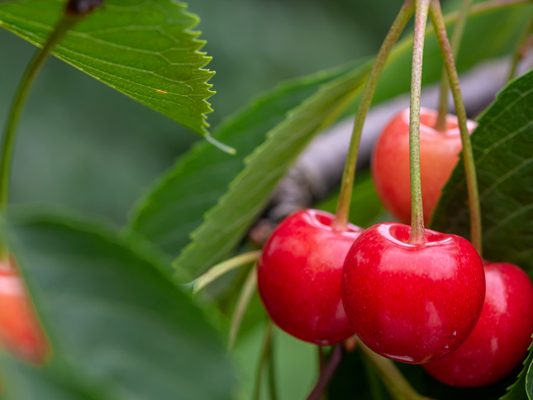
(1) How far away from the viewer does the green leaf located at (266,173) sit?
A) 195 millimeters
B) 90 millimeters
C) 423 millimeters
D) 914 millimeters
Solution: A) 195 millimeters
